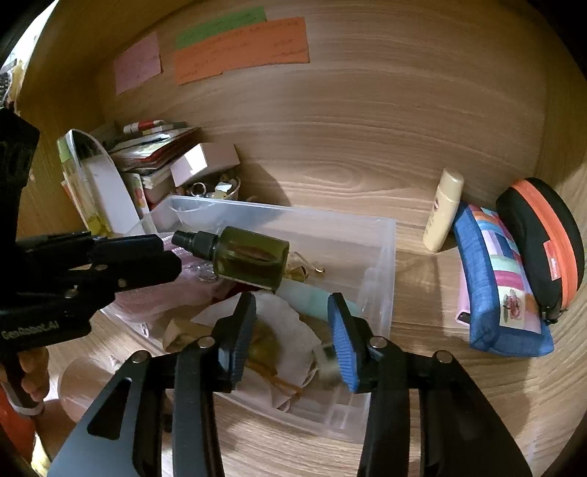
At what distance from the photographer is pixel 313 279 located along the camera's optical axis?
224mm

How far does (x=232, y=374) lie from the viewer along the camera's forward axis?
0.217 ft

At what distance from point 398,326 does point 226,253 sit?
16.3cm

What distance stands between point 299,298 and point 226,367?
0.111 meters

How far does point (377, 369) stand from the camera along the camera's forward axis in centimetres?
6.3

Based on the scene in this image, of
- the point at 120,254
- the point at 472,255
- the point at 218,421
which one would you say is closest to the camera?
the point at 120,254

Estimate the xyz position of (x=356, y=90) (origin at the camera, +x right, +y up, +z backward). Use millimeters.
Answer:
(75, 171, -203)

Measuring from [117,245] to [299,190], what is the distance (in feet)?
0.836

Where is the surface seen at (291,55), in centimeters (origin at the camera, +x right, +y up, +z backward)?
(0.2, 21.7, -19.6)

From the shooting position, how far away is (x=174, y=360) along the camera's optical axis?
0.069 m

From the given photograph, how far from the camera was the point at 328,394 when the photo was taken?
0.136m

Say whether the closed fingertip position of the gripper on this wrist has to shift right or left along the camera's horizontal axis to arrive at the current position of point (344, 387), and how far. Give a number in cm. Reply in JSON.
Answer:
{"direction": "right", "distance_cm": 3.9}

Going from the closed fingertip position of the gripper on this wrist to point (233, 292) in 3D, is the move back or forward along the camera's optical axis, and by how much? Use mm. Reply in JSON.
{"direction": "forward", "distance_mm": 49}

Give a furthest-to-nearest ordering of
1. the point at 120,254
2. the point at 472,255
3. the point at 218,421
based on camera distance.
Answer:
the point at 472,255
the point at 218,421
the point at 120,254

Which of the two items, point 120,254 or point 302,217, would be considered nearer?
point 120,254

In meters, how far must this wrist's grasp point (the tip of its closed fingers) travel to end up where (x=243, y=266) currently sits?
0.051

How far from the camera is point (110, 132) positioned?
315mm

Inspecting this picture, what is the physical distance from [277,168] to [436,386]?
0.302m

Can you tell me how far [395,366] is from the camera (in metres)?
0.060

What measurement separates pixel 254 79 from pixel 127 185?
0.233 meters

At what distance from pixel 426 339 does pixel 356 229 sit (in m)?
0.122

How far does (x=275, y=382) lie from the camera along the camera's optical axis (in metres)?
0.122

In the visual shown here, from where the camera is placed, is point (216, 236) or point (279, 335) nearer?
point (279, 335)

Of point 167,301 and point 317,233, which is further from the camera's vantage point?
point 317,233

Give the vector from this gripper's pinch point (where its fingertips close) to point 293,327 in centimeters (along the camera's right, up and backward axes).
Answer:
(0.1, -2.1, -1.6)

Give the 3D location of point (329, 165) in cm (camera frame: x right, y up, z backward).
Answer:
(5.1, 10.0, -27.6)

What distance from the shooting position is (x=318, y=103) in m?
0.228
